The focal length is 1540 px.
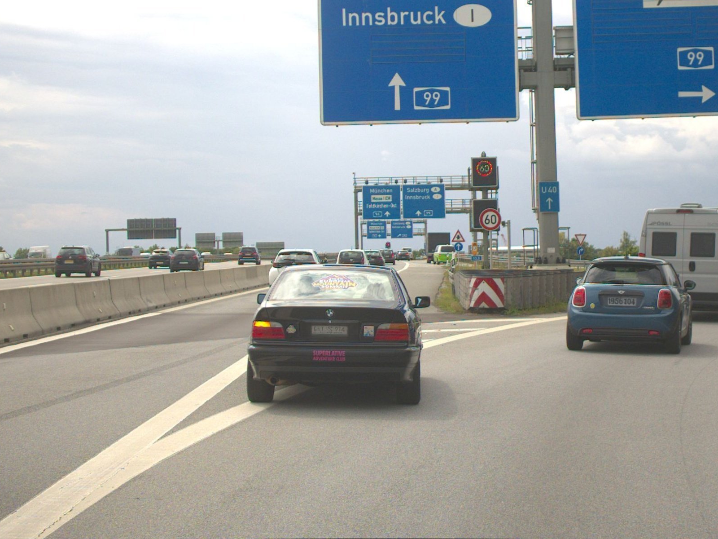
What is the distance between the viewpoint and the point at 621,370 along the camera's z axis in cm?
1990

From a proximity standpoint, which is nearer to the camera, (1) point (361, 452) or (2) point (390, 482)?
(2) point (390, 482)

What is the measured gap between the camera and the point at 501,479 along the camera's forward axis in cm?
1041

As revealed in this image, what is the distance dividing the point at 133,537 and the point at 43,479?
2.18 meters

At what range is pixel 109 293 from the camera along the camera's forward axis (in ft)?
104

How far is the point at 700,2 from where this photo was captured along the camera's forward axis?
146 ft

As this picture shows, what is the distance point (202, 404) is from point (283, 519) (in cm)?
643

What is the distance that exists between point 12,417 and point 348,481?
15.9 ft

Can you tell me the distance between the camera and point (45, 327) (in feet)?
85.3

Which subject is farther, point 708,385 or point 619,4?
point 619,4

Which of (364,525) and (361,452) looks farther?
(361,452)

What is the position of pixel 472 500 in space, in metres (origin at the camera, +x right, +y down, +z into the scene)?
(0.70, 1.41, 9.42)

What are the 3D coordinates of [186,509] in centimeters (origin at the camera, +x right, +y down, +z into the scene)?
(-101, 140, 905)

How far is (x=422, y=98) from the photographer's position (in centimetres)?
4453

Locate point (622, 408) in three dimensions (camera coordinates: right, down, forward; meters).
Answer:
(2.56, 1.35, 14.94)

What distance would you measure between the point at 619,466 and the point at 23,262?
7128 cm

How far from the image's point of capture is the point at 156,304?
36.7 meters

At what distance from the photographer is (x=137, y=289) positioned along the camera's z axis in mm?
35025

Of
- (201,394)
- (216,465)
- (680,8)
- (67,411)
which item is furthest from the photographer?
(680,8)

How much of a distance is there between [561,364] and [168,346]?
6168 mm

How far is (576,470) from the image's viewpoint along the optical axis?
10.7 metres

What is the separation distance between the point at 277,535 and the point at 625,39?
37.9 metres

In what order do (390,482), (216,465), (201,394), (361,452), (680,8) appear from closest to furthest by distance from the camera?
(390,482), (216,465), (361,452), (201,394), (680,8)
